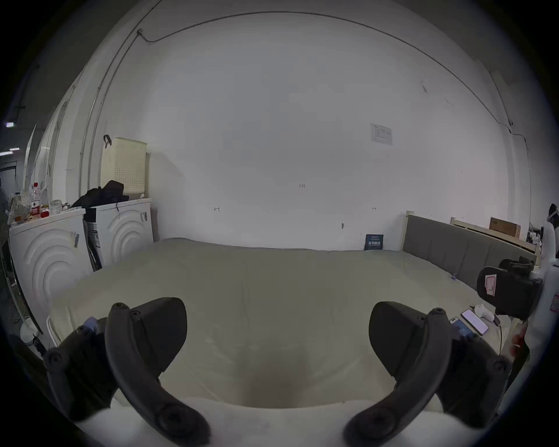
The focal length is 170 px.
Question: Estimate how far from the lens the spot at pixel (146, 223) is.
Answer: 105.9 centimetres.

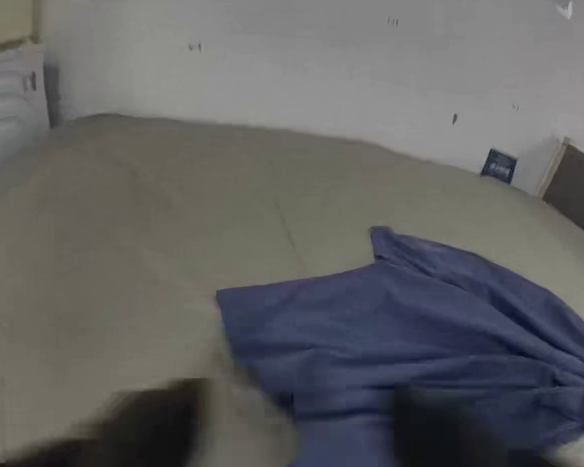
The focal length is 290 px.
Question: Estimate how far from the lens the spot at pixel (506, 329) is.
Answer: 26.0 centimetres.

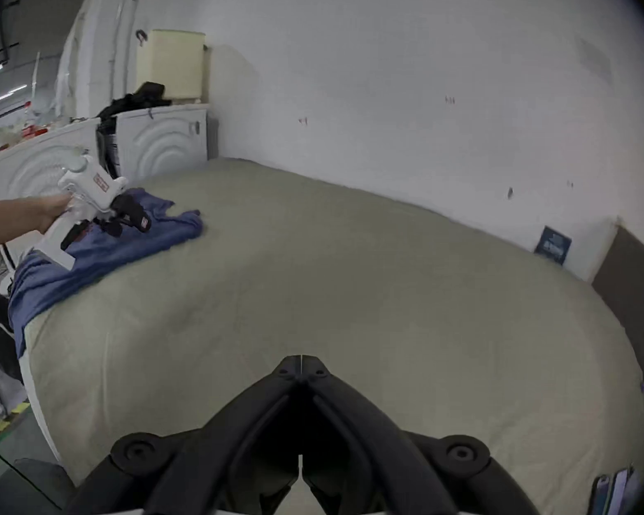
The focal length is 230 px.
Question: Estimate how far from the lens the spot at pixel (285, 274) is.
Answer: 40.4 centimetres.

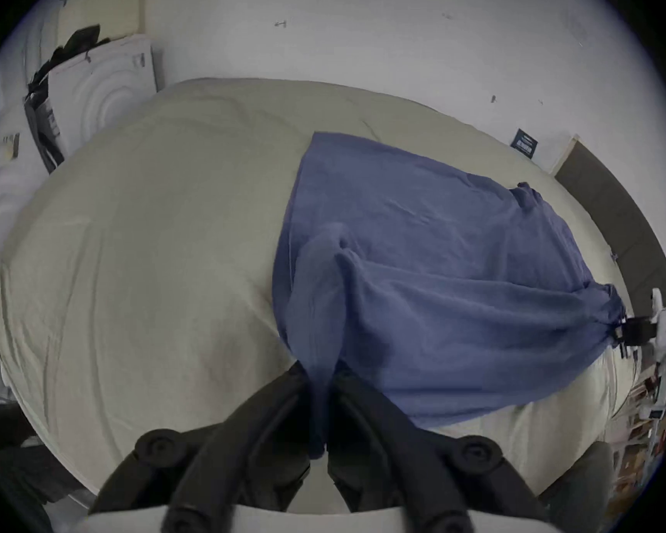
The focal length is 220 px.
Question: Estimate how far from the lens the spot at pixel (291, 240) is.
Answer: 18.5 centimetres.

